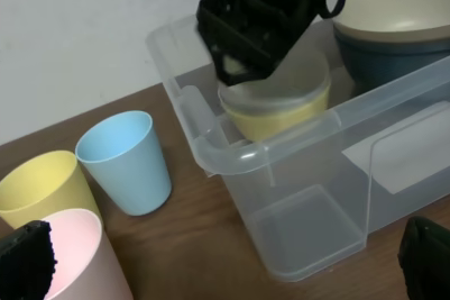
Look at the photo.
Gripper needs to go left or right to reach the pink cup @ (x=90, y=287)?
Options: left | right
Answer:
left
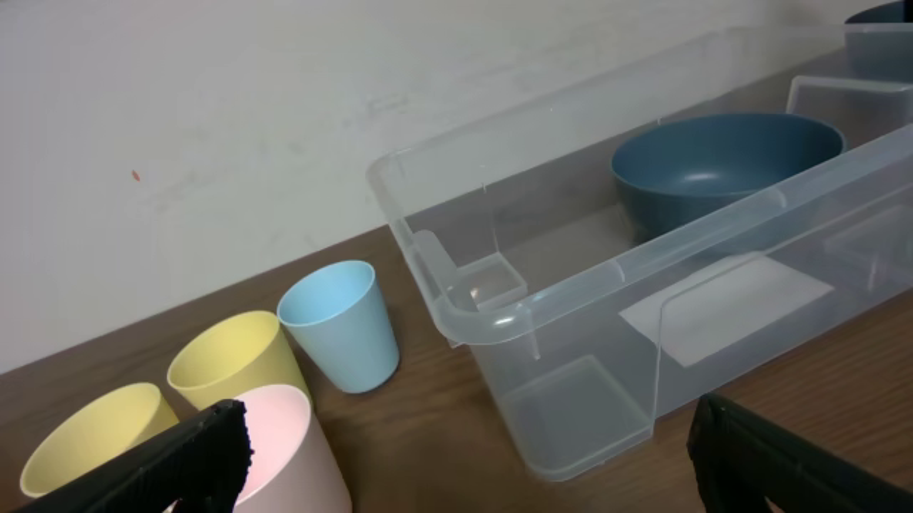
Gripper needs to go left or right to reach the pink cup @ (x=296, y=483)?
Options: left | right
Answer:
left
